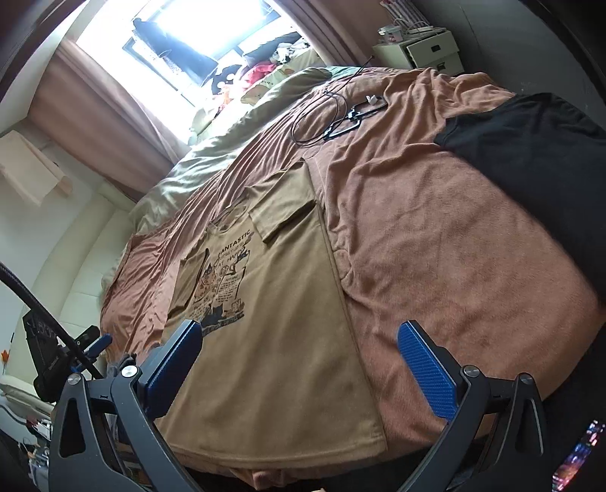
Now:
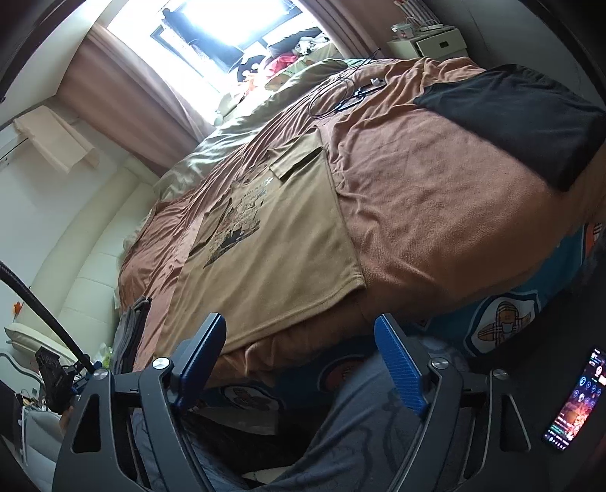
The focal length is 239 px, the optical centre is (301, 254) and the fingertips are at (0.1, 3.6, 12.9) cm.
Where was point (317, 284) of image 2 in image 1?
[328, 431]
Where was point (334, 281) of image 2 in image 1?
[349, 432]
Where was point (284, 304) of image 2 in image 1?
[289, 444]
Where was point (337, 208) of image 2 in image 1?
[347, 323]
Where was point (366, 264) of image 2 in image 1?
[388, 417]
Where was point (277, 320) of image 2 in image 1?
[283, 458]
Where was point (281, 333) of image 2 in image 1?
[290, 468]
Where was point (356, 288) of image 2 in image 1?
[378, 454]
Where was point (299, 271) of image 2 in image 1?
[303, 408]
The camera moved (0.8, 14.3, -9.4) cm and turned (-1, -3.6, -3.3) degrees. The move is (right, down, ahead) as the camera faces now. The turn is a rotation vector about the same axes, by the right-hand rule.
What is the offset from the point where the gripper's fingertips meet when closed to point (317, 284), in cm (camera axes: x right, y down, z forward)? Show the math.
Match in image 1: (328, 431)
Lens distortion: too large to triangulate
Depth by eye ~ 29.4 cm
Right of the camera = (x - centre x) * depth / focal length = (317 - 301) * 29.4 / 239 = 2.0 cm
Down from the camera = (y - centre y) * depth / focal length = (284 - 254) * 29.4 / 239 = 3.7 cm
From the fingertips = (right, down, depth) - fingertips = (2.0, 3.7, 29.4) - (0.1, 3.6, 12.9) = (1.9, 0.1, 16.5) cm
Between the fingers? no
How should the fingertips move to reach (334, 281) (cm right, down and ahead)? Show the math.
Match in image 1: (349, 432)
Lens distortion: too large to triangulate
Depth by eye ~ 27.9 cm
Right of the camera = (x - centre x) * depth / focal length = (334 - 301) * 27.9 / 239 = 3.9 cm
Down from the camera = (y - centre y) * depth / focal length = (281 - 254) * 27.9 / 239 = 3.2 cm
From the fingertips = (right, down, depth) - fingertips = (3.9, 3.2, 27.9) - (0.1, 3.6, 12.9) = (3.8, -0.4, 15.0) cm
Between the fingers? no
